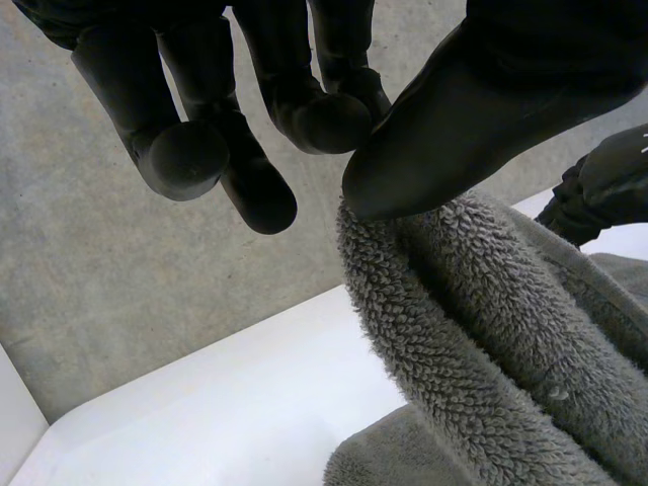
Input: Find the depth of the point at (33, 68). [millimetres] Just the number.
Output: 592
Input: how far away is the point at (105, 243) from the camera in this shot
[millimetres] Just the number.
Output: 647
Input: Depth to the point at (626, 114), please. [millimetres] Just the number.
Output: 940
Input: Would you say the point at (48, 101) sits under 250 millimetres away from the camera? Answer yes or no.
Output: no
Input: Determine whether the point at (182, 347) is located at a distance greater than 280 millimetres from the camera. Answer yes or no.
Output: yes
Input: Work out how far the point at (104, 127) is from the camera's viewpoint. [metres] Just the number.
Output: 0.628
